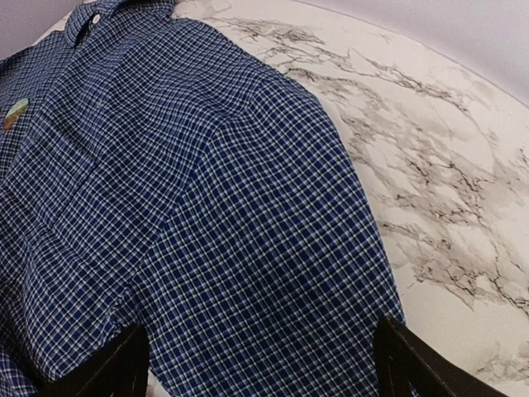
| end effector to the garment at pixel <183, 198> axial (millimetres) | 85 |
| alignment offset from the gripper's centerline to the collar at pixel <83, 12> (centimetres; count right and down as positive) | (-22, -18) |
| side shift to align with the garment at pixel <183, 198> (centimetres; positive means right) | -4 |
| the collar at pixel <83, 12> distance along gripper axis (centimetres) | 28 |
